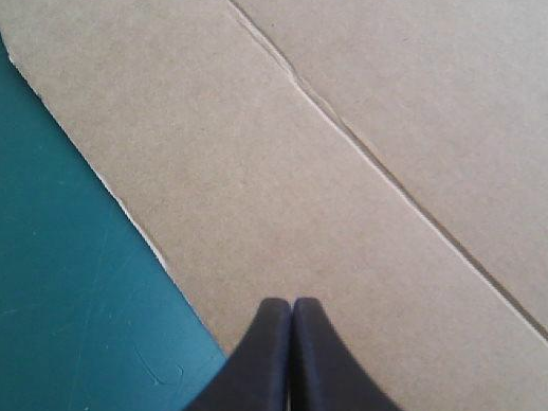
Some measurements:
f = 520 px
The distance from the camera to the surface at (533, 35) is twenty-five centimetres.
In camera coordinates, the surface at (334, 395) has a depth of eight centimetres.
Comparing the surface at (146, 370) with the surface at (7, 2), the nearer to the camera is the surface at (146, 370).
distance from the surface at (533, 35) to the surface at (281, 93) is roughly twelve centimetres
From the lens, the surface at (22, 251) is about twenty-four centimetres away.
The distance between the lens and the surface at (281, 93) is twenty-five centimetres.
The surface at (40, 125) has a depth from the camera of twenty-six centimetres.
